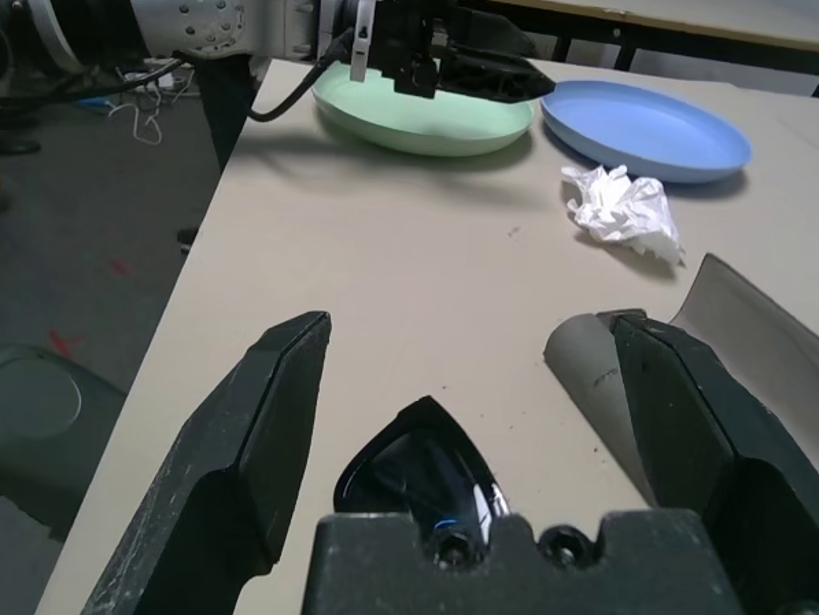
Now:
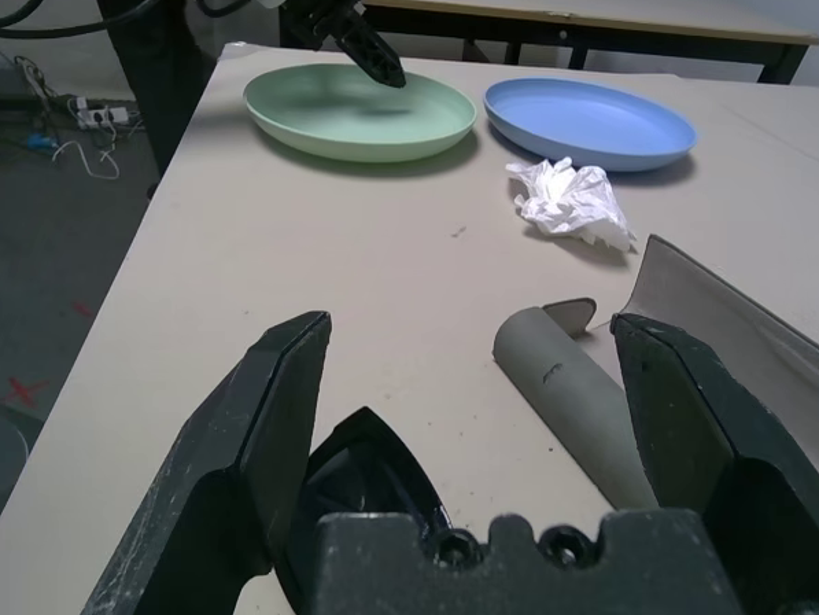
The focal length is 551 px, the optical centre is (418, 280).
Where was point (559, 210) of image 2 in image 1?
[612, 218]
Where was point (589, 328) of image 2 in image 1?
hidden
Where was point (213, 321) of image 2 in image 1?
[281, 301]
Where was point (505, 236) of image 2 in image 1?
[557, 241]
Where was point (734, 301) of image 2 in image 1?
[786, 325]
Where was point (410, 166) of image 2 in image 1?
[466, 162]
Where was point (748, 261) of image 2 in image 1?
[795, 283]
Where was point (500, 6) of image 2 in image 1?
out of view
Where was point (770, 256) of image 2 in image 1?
[818, 280]
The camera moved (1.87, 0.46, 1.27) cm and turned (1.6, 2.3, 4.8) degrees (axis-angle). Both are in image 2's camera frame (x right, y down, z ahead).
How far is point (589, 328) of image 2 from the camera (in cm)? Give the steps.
Match in image 1: hidden, so can't triangulate
Depth by eye ~ 28.7 cm
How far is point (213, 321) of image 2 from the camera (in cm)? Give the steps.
Match in image 1: (281, 301)
Lens distortion: small
Without the rotation = (281, 301) rotated by (-1.6, -2.3, -4.8) degrees = (260, 329)
Shift in x = 260 - 213 = 47 px
Pixels from centre = 260 - 418 = -158 px
Depth = (focal length * move right - pixels from centre * move ahead) / shift = (551 * 1.87 - (-158) * 1.27) / 47 = (1030.37 - (-200.66)) / 47 = 1231.03 / 47 = 26.2 cm
